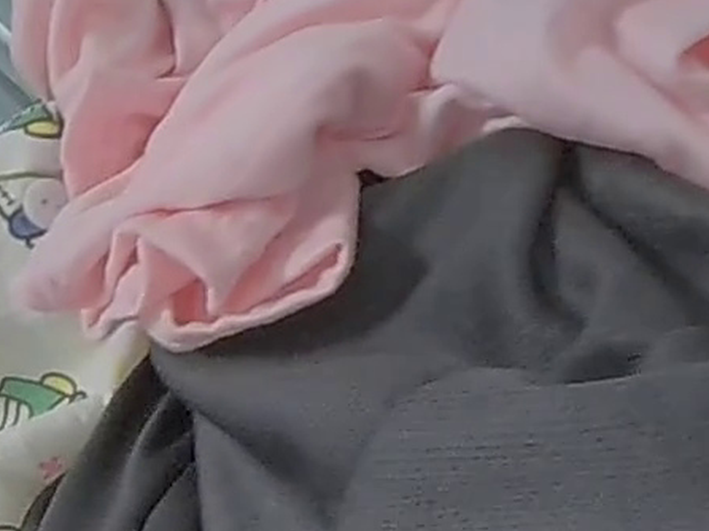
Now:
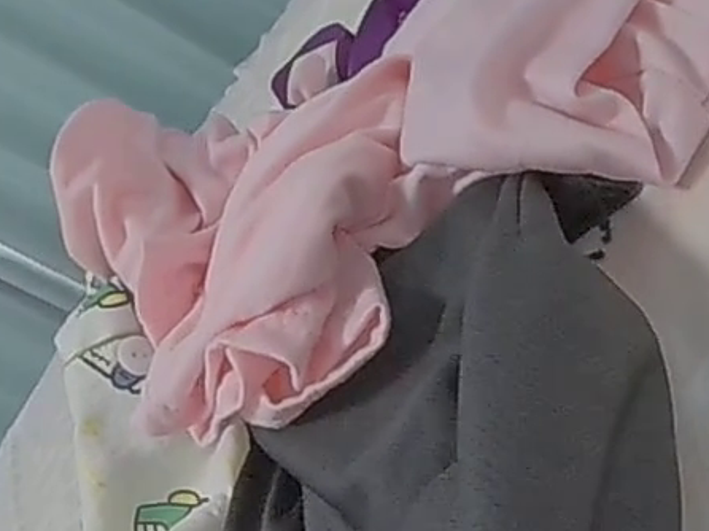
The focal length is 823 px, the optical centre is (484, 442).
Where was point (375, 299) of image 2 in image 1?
[341, 233]
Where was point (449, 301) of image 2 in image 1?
[434, 265]
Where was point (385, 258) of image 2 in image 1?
[370, 184]
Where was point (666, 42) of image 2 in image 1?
out of view
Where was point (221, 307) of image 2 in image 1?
[155, 181]
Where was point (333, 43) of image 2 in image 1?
out of view
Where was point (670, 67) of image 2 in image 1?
out of view
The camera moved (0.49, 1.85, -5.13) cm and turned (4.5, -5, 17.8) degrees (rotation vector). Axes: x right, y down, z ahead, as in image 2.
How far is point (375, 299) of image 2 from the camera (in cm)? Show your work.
Same point in image 1: (341, 233)
Lens distortion: small
With the camera's turn undone = (341, 233) rotated by (-4.5, 5, -17.8) degrees = (369, 343)
Shift in y = 343 - 299 = 44 px
Pixels from centre = 343 - 442 = -99 px
Depth = (focal length * move down - pixels from centre * move ahead) / shift = (823 * 1.85 - (-99) * (-5.13)) / 44 = (1522.55 - 507.87) / 44 = 1014.68 / 44 = 23.1 cm
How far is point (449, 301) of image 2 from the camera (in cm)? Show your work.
Same point in image 1: (434, 265)
Lens distortion: small
With the camera's turn undone = (434, 265) rotated by (-4.5, 5, -17.8) degrees = (464, 344)
Shift in y = 344 - 301 = 43 px
Pixels from centre = 344 - 442 = -98 px
Depth = (focal length * move down - pixels from centre * move ahead) / shift = (823 * 1.85 - (-98) * (-5.13)) / 43 = (1522.55 - 502.74) / 43 = 1019.81 / 43 = 23.7 cm
